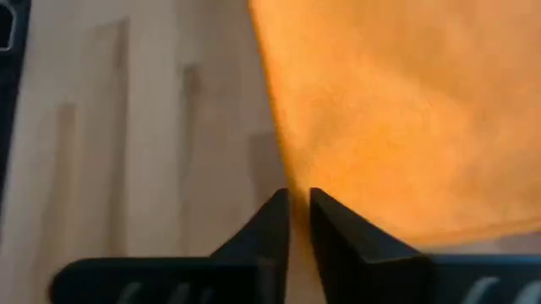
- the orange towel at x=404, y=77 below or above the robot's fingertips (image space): Above.
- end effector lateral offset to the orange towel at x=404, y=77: Right 7.3 centimeters.
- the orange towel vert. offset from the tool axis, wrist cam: Up 4.0 centimeters.
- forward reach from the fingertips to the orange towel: 8.7 centimeters.
